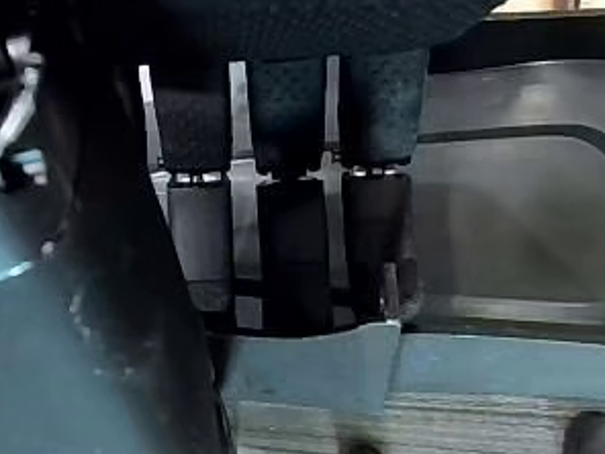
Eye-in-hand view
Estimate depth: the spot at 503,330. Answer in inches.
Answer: 4.6 inches
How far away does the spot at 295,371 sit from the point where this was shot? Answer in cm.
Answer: 11.2 centimeters
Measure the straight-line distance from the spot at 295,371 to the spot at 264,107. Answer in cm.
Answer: 4.8 centimeters
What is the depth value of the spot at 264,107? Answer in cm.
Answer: 11.4 centimeters
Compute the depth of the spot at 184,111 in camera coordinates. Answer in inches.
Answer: 4.4 inches
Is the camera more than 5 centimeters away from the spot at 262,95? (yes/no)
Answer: yes
